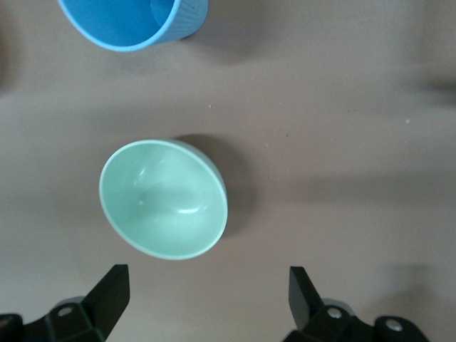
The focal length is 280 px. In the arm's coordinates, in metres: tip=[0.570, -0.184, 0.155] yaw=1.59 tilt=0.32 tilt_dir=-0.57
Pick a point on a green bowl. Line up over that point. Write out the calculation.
Green bowl: at (164, 192)
Going straight down, the gripper lands at: (244, 173)
Error right in the picture ≈ -0.096 m
Error up in the picture ≈ -0.028 m
Picture right, in the arm's axes = (cos(yaw), sin(yaw)) = (cos(1.59), sin(1.59)) = (-0.019, 1.000)
Picture up, in the arm's axes = (-sin(yaw), cos(yaw)) = (-1.000, -0.019)
Move = error right * picture right + error up * picture up = -0.096 * (-0.019, 1.000) + (-0.028) * (-1.000, -0.019) = (0.030, -0.095) m
New position = tip + move = (0.570, -0.184) + (0.030, -0.095) = (0.600, -0.279) m
Length of the move = sqrt(0.030^2 + (-0.095)^2) = 0.100 m
Already lined up (within 0.02 m)? 0.100 >= 0.02, so no
